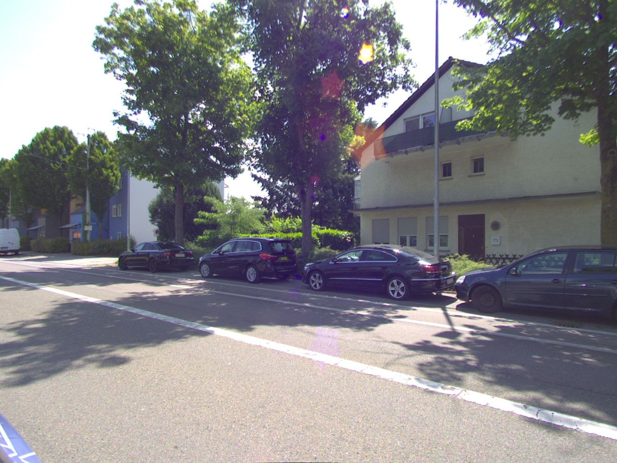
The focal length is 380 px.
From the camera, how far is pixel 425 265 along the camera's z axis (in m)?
9.75

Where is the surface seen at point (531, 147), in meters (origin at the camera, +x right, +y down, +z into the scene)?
(9.63, -3.52, 16.79)

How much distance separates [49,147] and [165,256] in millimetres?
31828

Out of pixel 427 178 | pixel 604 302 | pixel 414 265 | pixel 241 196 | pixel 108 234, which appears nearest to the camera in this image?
pixel 604 302

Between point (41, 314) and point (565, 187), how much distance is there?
18041 mm

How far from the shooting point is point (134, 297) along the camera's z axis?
31.2 ft

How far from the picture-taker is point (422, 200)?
812 inches

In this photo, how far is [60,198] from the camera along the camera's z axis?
1577 inches

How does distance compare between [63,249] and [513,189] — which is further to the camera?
[63,249]

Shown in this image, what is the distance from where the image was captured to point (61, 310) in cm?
783

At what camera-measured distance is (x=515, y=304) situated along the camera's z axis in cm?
819

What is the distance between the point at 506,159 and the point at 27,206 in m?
45.4

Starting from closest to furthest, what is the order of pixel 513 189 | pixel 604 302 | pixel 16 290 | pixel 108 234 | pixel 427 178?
pixel 604 302, pixel 16 290, pixel 513 189, pixel 427 178, pixel 108 234

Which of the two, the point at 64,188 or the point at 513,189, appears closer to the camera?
the point at 513,189

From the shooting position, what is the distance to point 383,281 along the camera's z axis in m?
10.3

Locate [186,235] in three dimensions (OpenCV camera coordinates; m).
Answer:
(-8.93, 0.32, 27.92)

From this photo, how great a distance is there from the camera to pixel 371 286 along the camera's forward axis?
10.4m

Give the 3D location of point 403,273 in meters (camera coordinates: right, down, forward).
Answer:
(2.43, 1.06, 9.98)

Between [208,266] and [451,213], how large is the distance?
12084 mm

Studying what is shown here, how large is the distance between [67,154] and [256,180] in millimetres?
21279

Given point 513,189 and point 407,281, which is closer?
point 407,281

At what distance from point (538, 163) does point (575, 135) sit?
5.34 feet

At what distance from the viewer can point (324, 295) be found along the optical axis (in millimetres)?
11034
